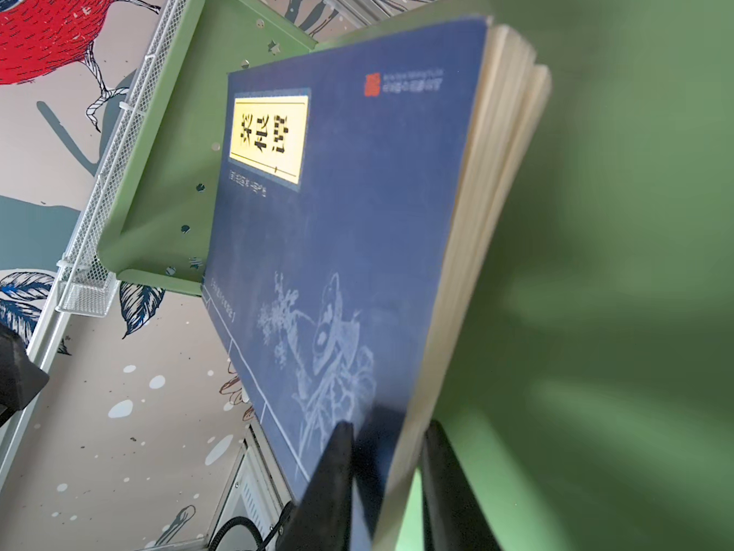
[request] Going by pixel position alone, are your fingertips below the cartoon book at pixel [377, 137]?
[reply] yes
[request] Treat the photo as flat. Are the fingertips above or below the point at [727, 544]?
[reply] above
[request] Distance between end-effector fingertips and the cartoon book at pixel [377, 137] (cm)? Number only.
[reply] 7.3
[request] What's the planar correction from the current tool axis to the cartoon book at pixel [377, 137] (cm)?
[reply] left: 0.2 / up: 6.4
